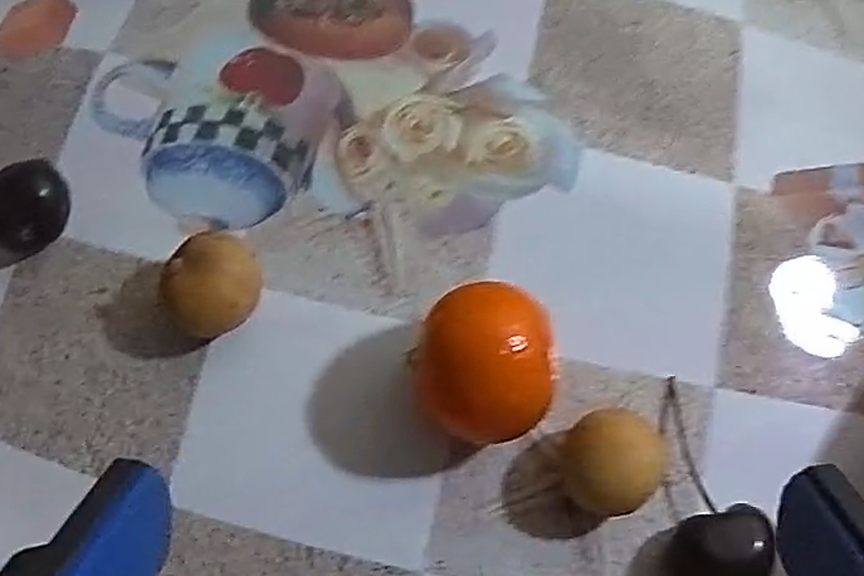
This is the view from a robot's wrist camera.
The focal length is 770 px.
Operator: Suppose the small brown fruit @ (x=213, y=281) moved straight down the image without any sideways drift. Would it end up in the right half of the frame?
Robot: No.
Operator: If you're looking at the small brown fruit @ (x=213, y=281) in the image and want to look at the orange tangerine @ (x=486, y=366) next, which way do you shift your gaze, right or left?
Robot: Right.
